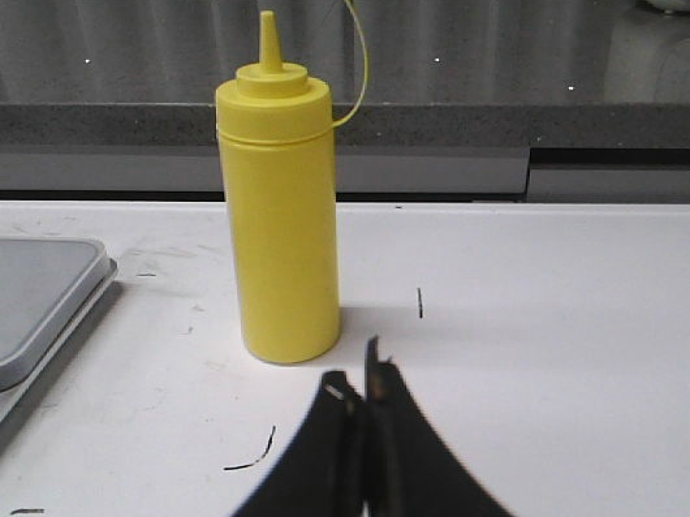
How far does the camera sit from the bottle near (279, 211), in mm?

About 340 mm.

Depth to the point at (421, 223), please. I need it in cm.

About 55.8 cm.

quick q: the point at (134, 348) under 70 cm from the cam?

Yep.

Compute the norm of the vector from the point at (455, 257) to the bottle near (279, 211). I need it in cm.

About 20.8 cm.

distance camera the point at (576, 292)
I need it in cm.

About 45.8 cm.

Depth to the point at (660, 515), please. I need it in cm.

About 29.6 cm.

